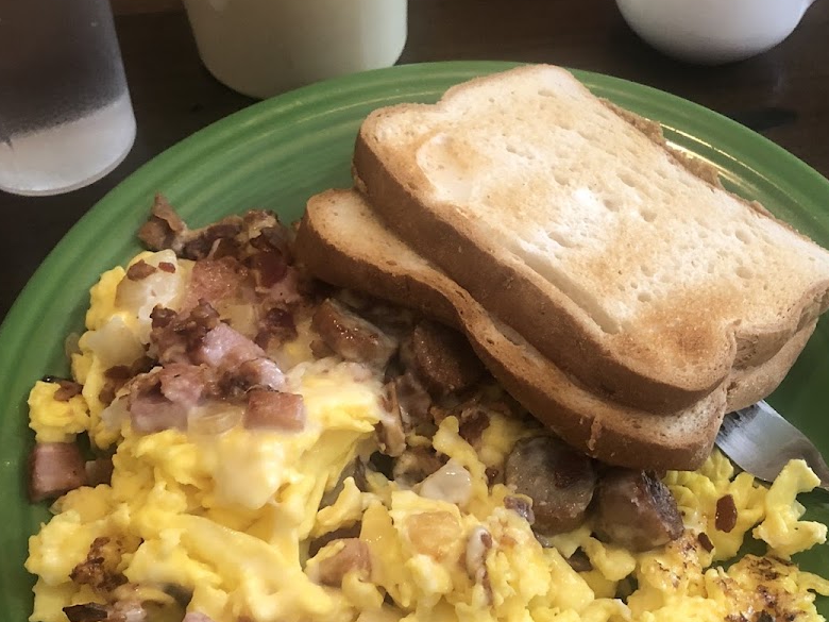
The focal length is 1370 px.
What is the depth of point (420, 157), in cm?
38.7
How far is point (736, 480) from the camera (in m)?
0.362
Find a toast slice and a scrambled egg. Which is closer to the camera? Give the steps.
Toast slice: at (506, 354), depth ~ 35.7 cm
Scrambled egg: at (422, 571), depth ~ 31.7 cm
Compare the depths: 31.7 < 35.7
Closer to the camera: scrambled egg
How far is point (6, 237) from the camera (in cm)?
40.1
